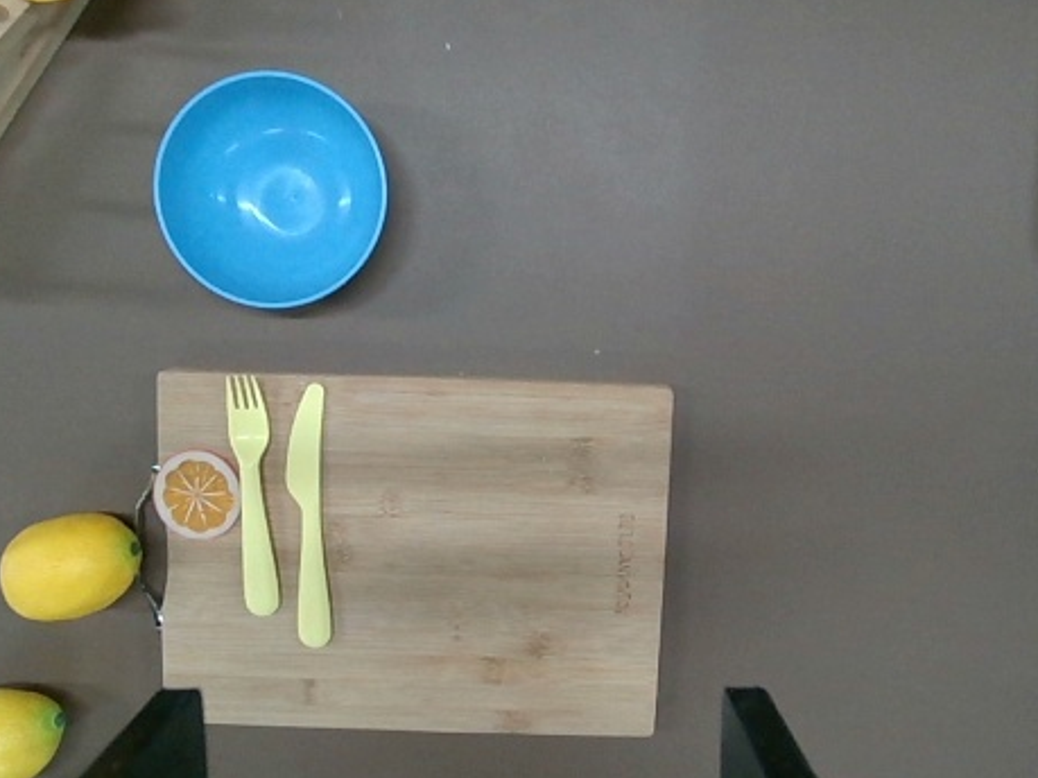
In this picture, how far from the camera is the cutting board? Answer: roughly 0.572 meters
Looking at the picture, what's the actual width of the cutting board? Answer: roughly 0.325 meters
